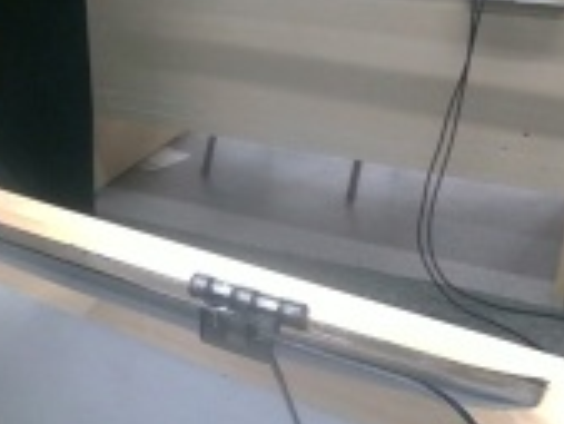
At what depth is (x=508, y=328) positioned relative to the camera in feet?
4.585

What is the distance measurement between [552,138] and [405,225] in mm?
517

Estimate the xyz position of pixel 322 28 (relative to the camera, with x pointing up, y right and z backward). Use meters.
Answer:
(0.350, 0.074, -1.393)

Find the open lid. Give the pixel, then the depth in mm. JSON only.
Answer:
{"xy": [225, 315], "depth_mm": 176}

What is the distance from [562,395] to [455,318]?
114.1 centimetres

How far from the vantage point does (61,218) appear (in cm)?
45.7

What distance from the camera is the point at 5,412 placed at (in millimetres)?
270

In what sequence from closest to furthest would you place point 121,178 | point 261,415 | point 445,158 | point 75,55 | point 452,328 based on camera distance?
point 261,415 < point 452,328 < point 75,55 < point 445,158 < point 121,178

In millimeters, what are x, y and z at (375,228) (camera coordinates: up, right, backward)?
(-40, 219, -1752)

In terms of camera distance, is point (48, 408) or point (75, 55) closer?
point (48, 408)

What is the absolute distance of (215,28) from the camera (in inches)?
59.06

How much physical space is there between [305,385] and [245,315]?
119 mm

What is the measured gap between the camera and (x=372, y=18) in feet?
4.393

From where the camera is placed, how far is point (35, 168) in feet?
4.658

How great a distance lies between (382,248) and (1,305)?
1390mm

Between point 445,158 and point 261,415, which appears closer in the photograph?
point 261,415

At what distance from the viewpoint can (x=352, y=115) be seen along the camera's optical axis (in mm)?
1450

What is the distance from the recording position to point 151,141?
82.77 inches
